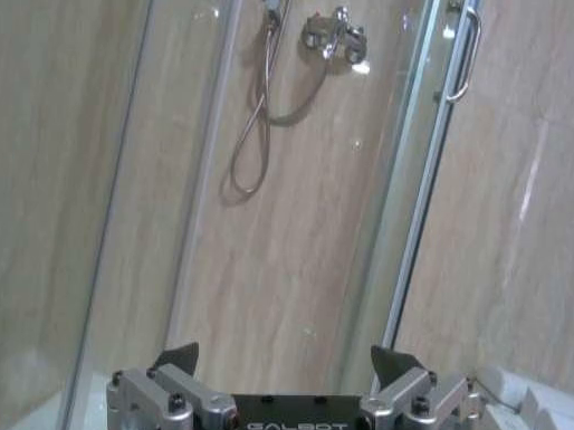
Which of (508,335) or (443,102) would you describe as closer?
(443,102)

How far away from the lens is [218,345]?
1094mm

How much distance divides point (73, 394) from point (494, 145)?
119.2 cm

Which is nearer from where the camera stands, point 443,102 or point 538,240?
point 443,102

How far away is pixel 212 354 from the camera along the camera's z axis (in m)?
1.092

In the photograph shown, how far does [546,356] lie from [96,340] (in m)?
1.259

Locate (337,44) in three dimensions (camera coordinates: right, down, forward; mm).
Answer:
(149, -383, 1114)

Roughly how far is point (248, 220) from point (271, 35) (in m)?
0.434

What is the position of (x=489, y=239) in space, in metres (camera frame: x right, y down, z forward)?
(0.612, 0.057, 1.136)

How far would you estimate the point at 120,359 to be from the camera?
3.546ft

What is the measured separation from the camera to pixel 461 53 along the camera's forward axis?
2.540ft

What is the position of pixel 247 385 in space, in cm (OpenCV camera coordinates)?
(-12.3, 39.1, 108.9)

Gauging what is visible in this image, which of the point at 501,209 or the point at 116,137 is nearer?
the point at 116,137

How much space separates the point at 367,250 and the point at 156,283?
0.650 metres

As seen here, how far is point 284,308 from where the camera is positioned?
1105 mm

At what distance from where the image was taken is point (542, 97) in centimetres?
115.0

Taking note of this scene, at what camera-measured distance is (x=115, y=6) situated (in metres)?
0.897

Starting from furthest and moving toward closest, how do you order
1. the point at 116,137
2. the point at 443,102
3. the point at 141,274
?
the point at 141,274
the point at 443,102
the point at 116,137

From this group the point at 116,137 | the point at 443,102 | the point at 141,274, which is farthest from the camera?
the point at 141,274

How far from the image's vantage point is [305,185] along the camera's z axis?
1124 mm

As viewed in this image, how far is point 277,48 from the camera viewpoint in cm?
113.9

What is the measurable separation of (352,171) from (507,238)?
0.494 meters

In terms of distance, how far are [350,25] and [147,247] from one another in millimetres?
813
